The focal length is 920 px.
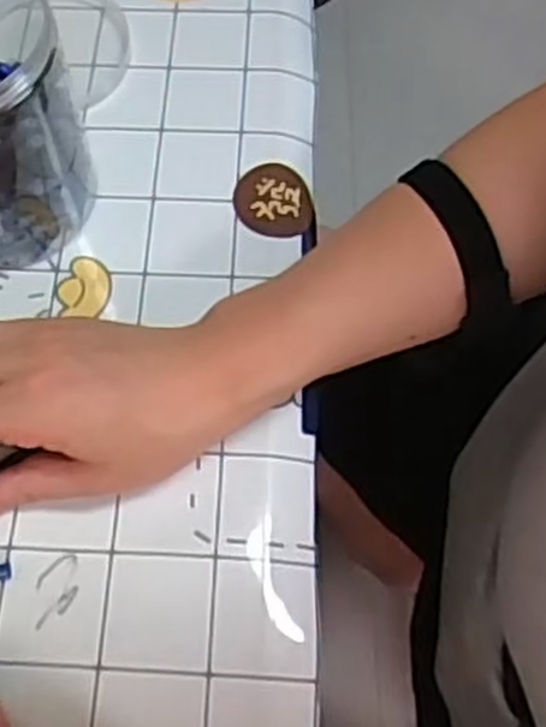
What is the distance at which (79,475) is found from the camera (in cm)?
44.2

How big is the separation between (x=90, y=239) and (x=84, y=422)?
0.468ft

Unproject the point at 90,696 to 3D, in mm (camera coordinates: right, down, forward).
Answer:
(-80, 141, 436)

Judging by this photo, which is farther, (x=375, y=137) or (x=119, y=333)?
(x=375, y=137)

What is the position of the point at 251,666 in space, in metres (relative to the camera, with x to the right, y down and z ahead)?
(-0.010, 0.130, 0.446)

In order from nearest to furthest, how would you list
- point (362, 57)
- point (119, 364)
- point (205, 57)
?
point (119, 364)
point (205, 57)
point (362, 57)

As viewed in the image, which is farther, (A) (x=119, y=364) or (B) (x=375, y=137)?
(B) (x=375, y=137)

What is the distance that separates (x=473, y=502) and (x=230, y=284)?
0.592ft

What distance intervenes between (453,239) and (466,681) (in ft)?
0.729

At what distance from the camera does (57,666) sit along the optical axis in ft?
1.446

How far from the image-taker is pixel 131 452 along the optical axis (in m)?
0.430

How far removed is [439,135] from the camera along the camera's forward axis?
1821 millimetres

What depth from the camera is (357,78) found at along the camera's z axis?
68.74 inches

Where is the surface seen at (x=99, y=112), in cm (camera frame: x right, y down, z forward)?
(-10.8, -15.5, 55.2)

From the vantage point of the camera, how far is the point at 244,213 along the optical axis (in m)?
0.530

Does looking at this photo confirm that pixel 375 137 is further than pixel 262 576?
Yes

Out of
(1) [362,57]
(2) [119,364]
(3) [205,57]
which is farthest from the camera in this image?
(1) [362,57]

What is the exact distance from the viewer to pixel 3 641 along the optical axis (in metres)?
0.444

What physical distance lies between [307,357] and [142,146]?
0.192 m

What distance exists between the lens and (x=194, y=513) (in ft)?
1.531

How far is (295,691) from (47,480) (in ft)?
0.473

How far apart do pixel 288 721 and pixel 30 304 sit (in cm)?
24.0

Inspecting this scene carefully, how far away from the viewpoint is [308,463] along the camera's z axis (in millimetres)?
484
